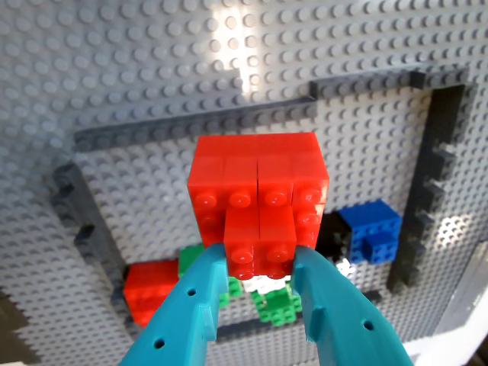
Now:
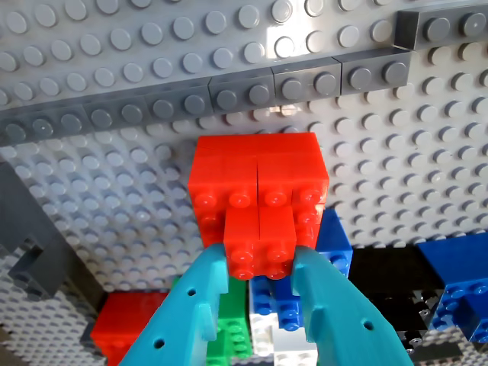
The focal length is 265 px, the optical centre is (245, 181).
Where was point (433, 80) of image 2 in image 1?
[331, 113]
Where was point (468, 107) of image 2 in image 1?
[351, 126]
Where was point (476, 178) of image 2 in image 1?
[363, 166]
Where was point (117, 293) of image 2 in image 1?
[137, 264]
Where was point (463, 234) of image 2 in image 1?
[363, 203]
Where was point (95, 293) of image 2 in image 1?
[121, 264]
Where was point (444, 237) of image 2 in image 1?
[352, 205]
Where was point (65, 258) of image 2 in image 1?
[106, 234]
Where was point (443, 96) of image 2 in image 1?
[337, 121]
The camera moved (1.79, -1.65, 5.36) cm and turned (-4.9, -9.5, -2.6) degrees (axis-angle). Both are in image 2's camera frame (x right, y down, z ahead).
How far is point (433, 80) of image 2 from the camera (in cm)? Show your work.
Match in image 1: (331, 113)
Lens distortion: small
With the camera's turn undone = (331, 113) rotated by (4.9, 9.5, 2.6) degrees = (390, 88)
Shift in x = 390 − 433 = -43 px
Pixels from centre = 390 − 245 = 145 px
Depth = (focal length × move right − pixels from centre × move ahead) / shift = (265 × 1.79 − 145 × 5.36) / (-43) = (474.35 − 777.2) / (-43) = -302.85 / (-43) = 7.0 cm
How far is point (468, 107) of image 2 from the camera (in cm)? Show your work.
Match in image 1: (351, 126)
Lens distortion: small
With the camera's turn undone = (351, 126) rotated by (4.9, 9.5, 2.6) degrees = (413, 102)
Shift in x = 413 − 468 = -55 px
Pixels from centre = 413 − 245 = 168 px
Depth = (focal length × move right − pixels from centre × move ahead) / shift = (265 × 1.79 − 168 × 5.36) / (-55) = (474.35 − 900.48) / (-55) = -426.13 / (-55) = 7.7 cm
